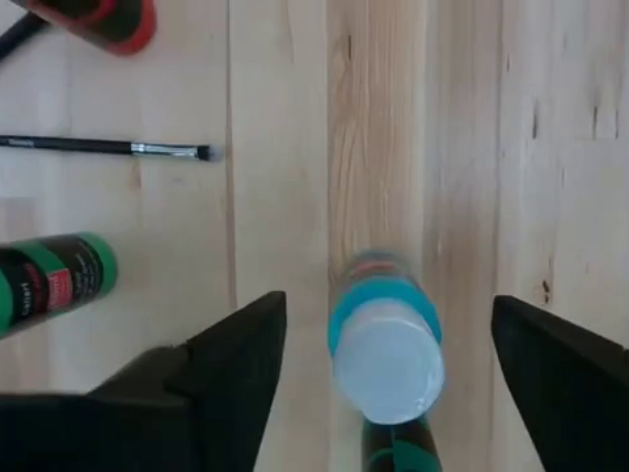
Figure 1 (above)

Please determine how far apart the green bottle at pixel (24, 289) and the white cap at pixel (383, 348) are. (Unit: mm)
~128 millimeters
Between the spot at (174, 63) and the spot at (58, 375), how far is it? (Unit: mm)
~161 millimeters
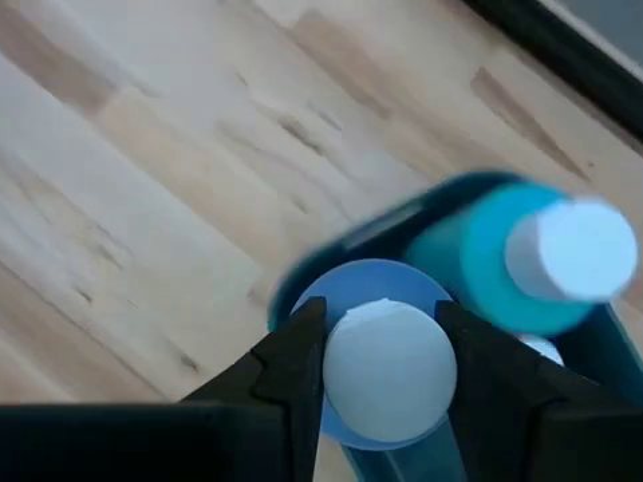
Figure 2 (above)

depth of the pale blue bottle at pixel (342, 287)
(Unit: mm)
~112 millimeters
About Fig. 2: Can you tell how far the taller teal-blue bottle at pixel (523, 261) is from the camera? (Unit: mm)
~121 millimeters
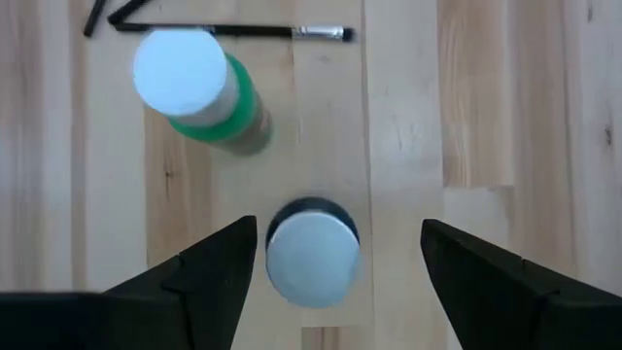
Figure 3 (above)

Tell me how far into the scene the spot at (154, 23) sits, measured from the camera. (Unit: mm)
~187 millimeters
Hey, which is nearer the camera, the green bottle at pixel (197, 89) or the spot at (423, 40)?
The green bottle at pixel (197, 89)
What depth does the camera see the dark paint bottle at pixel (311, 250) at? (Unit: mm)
~86 millimeters
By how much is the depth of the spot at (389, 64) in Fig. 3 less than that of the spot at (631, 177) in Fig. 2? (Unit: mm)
95 millimeters
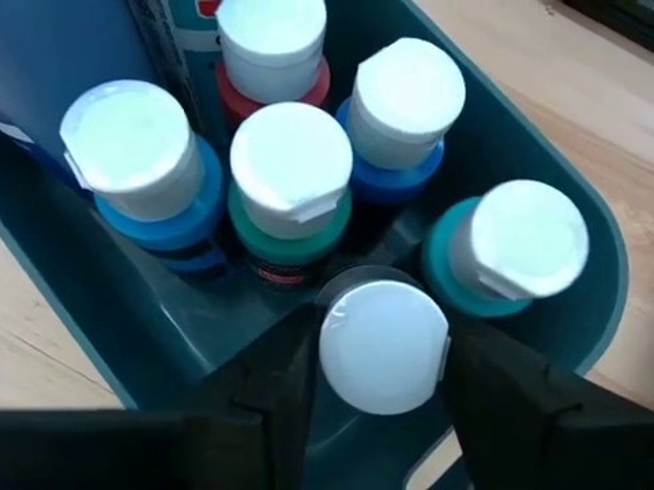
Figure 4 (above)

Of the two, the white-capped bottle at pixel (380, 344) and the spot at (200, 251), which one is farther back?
The spot at (200, 251)
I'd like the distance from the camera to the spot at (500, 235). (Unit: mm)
~94 millimeters
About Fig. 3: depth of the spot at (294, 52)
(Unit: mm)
~188 millimeters
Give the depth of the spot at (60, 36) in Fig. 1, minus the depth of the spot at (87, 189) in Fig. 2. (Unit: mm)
-76 millimeters
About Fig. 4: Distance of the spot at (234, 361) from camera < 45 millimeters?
Nope
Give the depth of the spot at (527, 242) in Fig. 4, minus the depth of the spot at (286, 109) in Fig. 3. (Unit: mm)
-94 millimeters
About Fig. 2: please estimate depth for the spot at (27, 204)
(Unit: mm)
~276 millimeters
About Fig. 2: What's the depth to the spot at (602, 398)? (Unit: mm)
~59 millimeters
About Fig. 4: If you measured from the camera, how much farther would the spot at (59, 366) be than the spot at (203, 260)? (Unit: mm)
~28 millimeters
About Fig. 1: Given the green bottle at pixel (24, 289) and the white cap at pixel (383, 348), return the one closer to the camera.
The white cap
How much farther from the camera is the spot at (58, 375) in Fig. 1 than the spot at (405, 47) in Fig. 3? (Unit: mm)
30 millimeters
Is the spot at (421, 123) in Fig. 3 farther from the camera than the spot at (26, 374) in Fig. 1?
Nope
